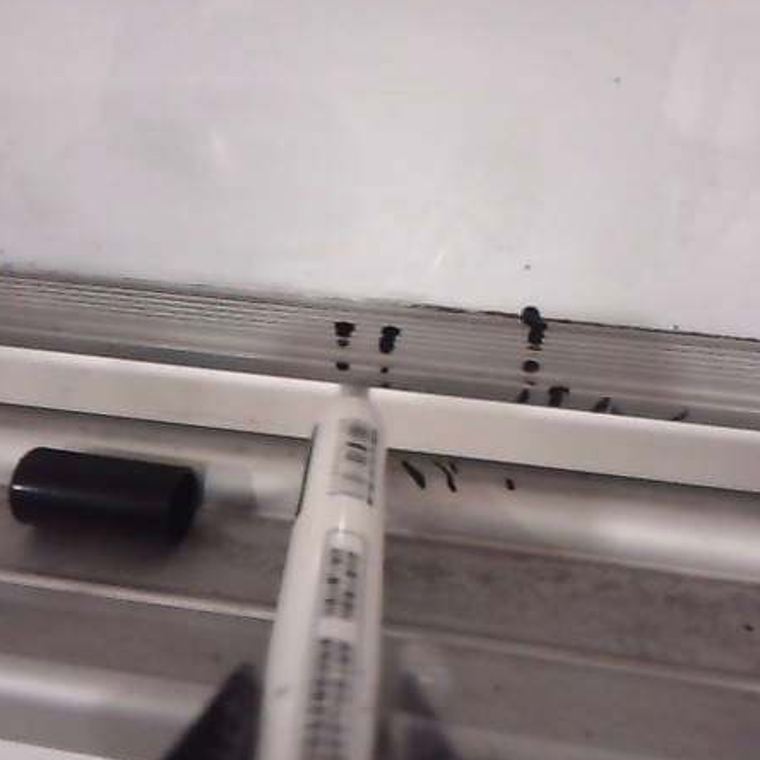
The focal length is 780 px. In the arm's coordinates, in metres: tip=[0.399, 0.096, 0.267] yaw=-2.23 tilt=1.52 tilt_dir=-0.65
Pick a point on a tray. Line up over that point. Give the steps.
Tray: at (688, 548)
Going straight down, the gripper lands at: (324, 704)
Offset right in the picture ≈ 0.064 m
Offset up in the picture ≈ 0.037 m
Picture right, in the arm's axes = (cos(yaw), sin(yaw)) = (cos(-2.23), sin(-2.23)) = (-0.612, -0.790)
Picture up, in the arm's axes = (-sin(yaw), cos(yaw)) = (0.790, -0.612)
Move = offset right · picture right + offset up · picture up = 0.064 · (-0.612, -0.790) + 0.037 · (0.790, -0.612) = (-0.010, -0.073) m
Target = tip + move = (0.399, 0.096) + (-0.010, -0.073) = (0.389, 0.023) m
Length of the move = √((-0.010)² + (-0.073)²) = 0.074 m
Already lined up (within 0.02 m)? 0.074 ≥ 0.02, so no
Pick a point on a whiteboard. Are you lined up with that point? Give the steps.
Whiteboard: at (380, 136)
Going straight down, the gripper lands at: (324, 704)
Offset right in the picture ≈ 0.012 m
Offset up in the picture ≈ 0.058 m
Picture right, in the arm's axes = (cos(yaw), sin(yaw)) = (cos(-2.23), sin(-2.23)) = (-0.612, -0.790)
Picture up, in the arm's axes = (-sin(yaw), cos(yaw)) = (0.790, -0.612)
Move = offset right · picture right + offset up · picture up = 0.012 · (-0.612, -0.790) + 0.058 · (0.790, -0.612) = (0.038, -0.045) m
Target = tip + move = (0.399, 0.096) + (0.038, -0.045) = (0.437, 0.051) m
Length of the move = √(0.038² + (-0.045)²) = 0.059 m
Lined up (within 0.02 m)? 0.059 ≥ 0.02, so no
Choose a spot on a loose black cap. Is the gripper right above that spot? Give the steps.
Loose black cap: at (108, 492)
Going straight down, the gripper lands at: (324, 704)
Offset right in the picture ≈ -0.043 m
Offset up in the picture ≈ 0.043 m
Picture right, in the arm's axes = (cos(yaw), sin(yaw)) = (cos(-2.23), sin(-2.23)) = (-0.612, -0.790)
Picture up, in the arm's axes = (-sin(yaw), cos(yaw)) = (0.790, -0.612)
Move = offset right · picture right + offset up · picture up = -0.043 · (-0.612, -0.790) + 0.043 · (0.790, -0.612) = (0.060, 0.008) m
Target = tip + move = (0.399, 0.096) + (0.060, 0.008) = (0.459, 0.104) m
Length of the move = √(0.060² + 0.008²) = 0.061 m
Lined up (within 0.02 m)? 0.061 ≥ 0.02, so no
